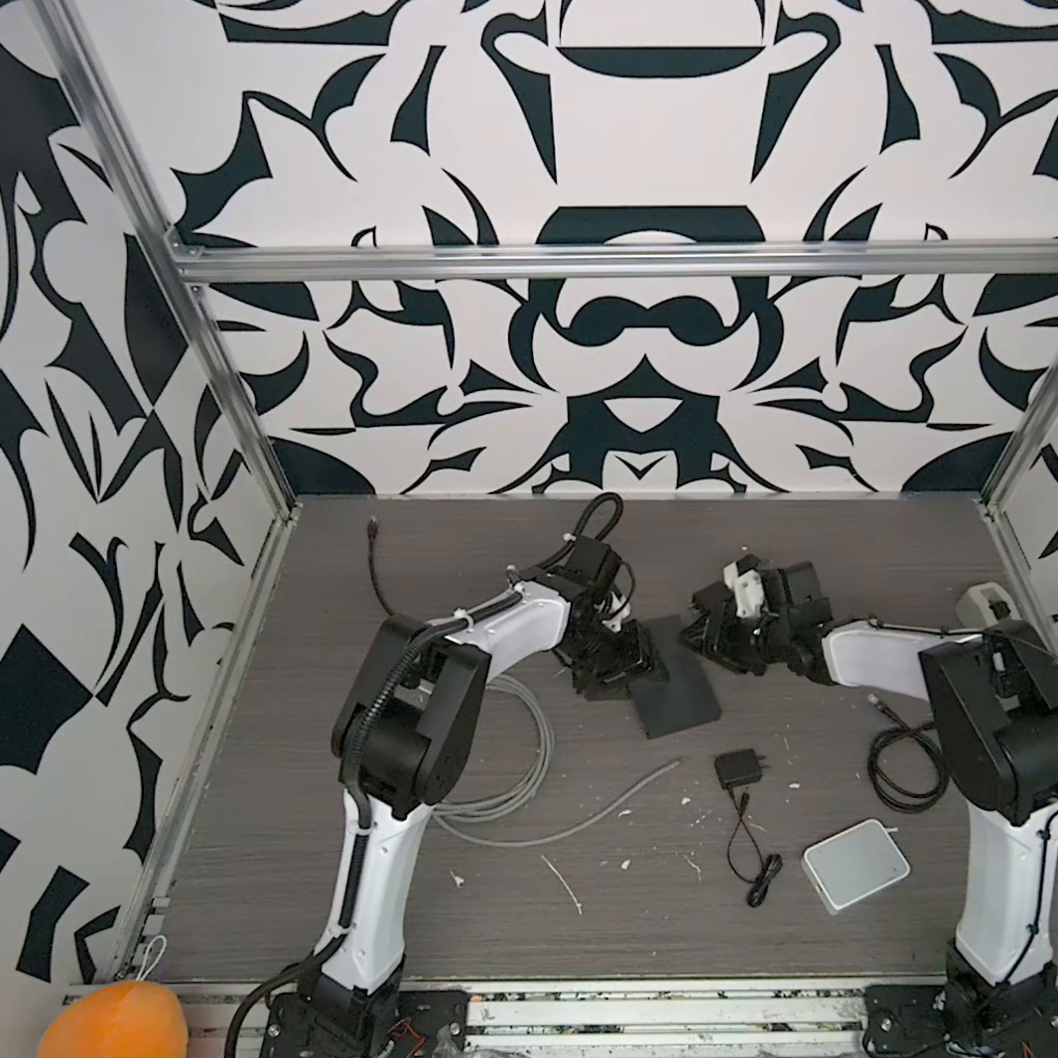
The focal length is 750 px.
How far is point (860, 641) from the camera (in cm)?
71.8
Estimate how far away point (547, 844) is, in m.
0.881
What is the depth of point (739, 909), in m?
0.833
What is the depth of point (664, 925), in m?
0.825
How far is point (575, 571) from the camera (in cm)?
85.2
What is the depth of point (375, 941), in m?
0.624
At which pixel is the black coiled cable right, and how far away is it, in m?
(904, 803), 0.907 m
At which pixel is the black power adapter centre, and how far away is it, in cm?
(736, 769), 92.3 cm
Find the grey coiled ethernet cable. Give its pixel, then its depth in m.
(521, 822), 0.899 m
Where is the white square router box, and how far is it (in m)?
(859, 860), 0.858 m
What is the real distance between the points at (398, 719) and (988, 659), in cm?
47.3
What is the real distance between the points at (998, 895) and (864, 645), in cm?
23.1
